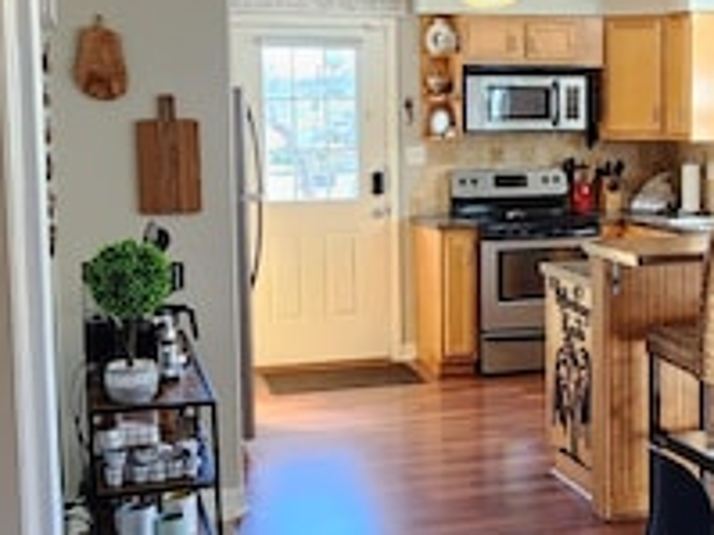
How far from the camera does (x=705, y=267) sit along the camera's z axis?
4.24 metres

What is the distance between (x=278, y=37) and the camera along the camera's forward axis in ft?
24.3

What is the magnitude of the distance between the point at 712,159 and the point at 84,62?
433cm

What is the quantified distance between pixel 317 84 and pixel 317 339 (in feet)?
5.01

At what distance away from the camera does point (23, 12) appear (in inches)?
89.6

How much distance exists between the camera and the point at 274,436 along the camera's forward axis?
605 cm

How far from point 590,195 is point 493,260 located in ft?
3.17

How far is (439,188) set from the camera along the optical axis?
7.70 meters

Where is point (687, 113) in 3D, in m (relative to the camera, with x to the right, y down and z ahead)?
(1.91, -0.89, 7.00)

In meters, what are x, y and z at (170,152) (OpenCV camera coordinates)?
(-0.64, -0.41, 4.60)

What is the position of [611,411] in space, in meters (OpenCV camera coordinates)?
(0.95, 0.54, 4.57)

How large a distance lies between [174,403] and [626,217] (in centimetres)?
474

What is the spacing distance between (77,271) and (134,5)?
0.96 m

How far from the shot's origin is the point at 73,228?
4.62 metres

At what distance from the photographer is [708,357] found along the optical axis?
3.90 meters

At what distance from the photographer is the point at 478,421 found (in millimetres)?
6152

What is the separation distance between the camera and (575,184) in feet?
25.3

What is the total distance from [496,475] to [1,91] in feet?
13.5
